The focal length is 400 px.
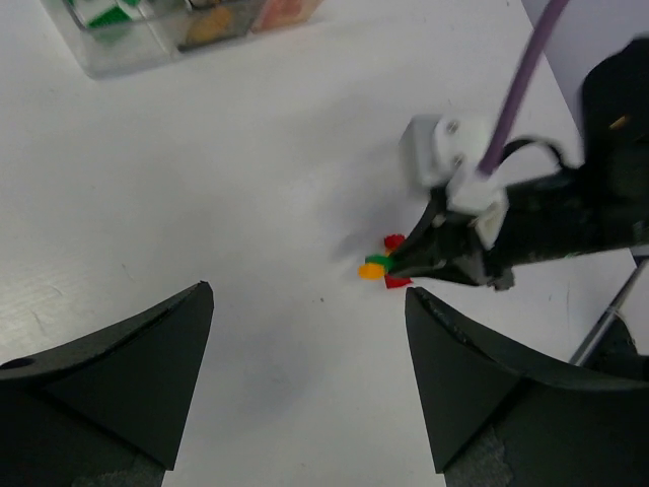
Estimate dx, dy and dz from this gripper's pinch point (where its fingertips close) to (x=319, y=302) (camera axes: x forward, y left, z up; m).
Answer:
(0.230, -0.003, -0.036)

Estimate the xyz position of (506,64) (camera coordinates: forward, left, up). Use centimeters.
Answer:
(60.5, -28.2, 27.9)

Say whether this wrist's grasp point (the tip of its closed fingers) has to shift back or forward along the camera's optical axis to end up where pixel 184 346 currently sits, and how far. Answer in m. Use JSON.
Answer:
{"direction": "back", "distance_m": 0.028}

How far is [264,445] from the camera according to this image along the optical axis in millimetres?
331

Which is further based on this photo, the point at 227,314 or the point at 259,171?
the point at 259,171

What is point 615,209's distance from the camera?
0.227 metres

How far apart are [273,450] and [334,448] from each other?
0.060m

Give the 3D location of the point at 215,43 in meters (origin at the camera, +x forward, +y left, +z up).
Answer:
(0.368, 0.100, 0.189)

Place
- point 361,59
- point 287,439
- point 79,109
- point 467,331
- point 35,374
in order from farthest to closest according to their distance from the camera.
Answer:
point 361,59 > point 287,439 > point 79,109 > point 467,331 > point 35,374

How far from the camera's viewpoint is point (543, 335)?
1.778 feet

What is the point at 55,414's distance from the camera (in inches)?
2.53

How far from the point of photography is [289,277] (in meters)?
0.368

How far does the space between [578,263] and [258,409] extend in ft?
1.792

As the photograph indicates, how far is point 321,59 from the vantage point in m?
0.428

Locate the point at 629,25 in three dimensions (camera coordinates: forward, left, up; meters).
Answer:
(0.605, -0.471, 0.338)

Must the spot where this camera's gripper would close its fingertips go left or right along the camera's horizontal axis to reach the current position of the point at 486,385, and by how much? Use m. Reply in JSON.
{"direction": "right", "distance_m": 0.038}

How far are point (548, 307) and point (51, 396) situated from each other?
61.5 centimetres

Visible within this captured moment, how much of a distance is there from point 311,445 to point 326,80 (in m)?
0.364

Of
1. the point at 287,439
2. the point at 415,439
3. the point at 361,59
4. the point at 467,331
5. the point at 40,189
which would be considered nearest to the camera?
the point at 467,331

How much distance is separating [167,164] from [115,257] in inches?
3.42

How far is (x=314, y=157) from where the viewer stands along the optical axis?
403 millimetres

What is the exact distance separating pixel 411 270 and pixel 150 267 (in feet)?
0.688

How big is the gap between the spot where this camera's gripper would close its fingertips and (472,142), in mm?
120

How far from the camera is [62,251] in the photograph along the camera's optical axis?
283mm

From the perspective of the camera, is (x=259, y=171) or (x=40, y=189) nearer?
(x=40, y=189)

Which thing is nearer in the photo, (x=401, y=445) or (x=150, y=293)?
(x=150, y=293)

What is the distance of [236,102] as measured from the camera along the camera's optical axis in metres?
0.370
